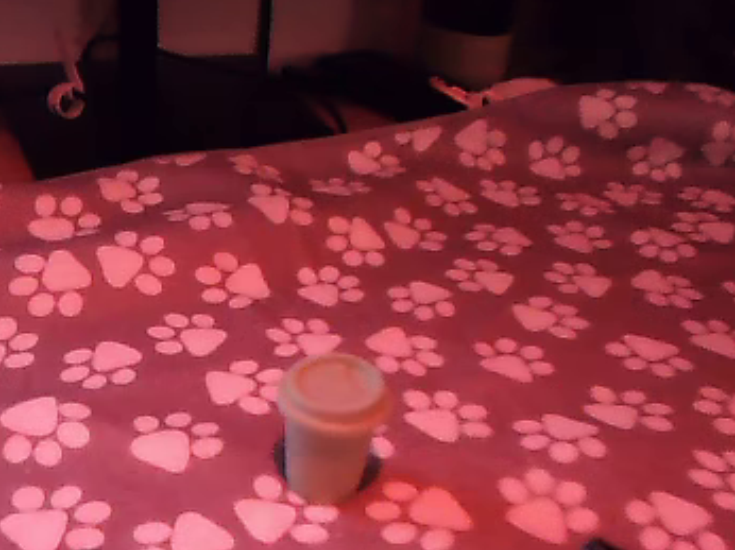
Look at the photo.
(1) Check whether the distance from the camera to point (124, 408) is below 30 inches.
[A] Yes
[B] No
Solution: [A]
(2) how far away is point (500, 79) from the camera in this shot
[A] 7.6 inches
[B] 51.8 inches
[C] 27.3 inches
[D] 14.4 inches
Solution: [C]
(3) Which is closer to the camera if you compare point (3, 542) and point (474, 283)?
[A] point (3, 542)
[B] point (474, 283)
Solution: [A]
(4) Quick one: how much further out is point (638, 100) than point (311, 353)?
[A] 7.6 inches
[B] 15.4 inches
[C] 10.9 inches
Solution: [A]
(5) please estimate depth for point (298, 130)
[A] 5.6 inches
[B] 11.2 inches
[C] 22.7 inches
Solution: [C]
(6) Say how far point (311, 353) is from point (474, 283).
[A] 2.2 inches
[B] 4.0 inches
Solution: [B]
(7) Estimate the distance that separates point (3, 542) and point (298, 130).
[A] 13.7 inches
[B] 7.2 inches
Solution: [A]
